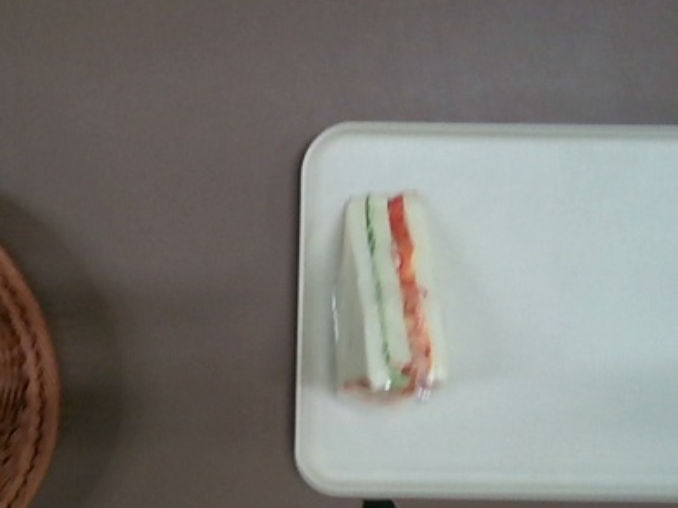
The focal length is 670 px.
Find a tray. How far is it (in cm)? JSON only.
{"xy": [620, 263], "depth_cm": 46.8}
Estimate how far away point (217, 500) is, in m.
0.506
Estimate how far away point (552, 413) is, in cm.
48.6
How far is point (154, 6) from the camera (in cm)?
45.4
